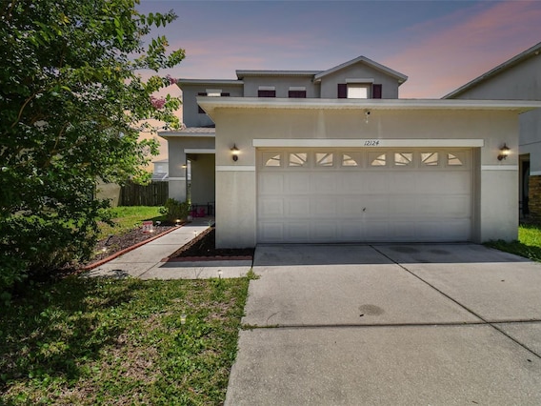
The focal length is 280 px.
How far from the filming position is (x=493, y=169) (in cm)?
667

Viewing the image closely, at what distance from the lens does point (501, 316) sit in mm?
3142

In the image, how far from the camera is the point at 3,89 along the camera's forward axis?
10.7 feet

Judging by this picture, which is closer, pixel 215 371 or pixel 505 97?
pixel 215 371

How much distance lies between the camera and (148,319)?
3.27 metres

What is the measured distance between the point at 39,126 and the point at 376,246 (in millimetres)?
6769

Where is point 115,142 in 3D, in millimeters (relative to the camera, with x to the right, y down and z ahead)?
(-2259, -888, 4181)

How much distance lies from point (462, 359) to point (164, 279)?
4.18 meters

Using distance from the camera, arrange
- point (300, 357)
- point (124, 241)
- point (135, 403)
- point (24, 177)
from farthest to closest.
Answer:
1. point (124, 241)
2. point (24, 177)
3. point (300, 357)
4. point (135, 403)

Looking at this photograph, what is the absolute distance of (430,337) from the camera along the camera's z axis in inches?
109

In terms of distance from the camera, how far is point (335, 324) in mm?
3088

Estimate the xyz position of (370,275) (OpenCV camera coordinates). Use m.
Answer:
(1.73, 1.26, 4.70)

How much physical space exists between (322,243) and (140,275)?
422 centimetres

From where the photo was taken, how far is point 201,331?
2960 millimetres

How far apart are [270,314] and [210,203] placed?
1193 cm

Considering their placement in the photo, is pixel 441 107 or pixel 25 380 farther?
pixel 441 107

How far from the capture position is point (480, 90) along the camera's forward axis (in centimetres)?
1304

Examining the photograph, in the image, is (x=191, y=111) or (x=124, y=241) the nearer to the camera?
(x=124, y=241)

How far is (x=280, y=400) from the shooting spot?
2014 mm

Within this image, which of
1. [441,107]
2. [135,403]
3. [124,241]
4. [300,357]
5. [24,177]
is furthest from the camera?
[124,241]

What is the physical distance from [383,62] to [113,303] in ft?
50.4

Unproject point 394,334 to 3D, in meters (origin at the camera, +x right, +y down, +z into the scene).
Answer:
(1.31, 1.38, 2.84)

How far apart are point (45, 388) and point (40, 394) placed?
2.0 inches
